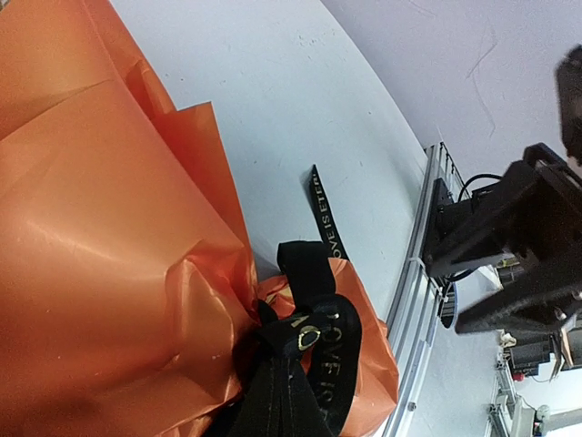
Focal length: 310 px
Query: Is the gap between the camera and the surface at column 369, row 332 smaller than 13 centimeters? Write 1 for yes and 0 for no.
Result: 0
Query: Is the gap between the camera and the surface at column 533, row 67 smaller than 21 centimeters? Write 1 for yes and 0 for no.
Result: 0
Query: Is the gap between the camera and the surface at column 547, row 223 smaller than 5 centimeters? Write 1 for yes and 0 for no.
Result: 0
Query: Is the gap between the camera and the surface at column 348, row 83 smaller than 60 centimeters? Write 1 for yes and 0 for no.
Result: 1
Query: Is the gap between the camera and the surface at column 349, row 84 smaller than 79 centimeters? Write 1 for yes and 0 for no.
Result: 1
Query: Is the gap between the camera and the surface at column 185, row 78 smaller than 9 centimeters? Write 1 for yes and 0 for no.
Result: 0
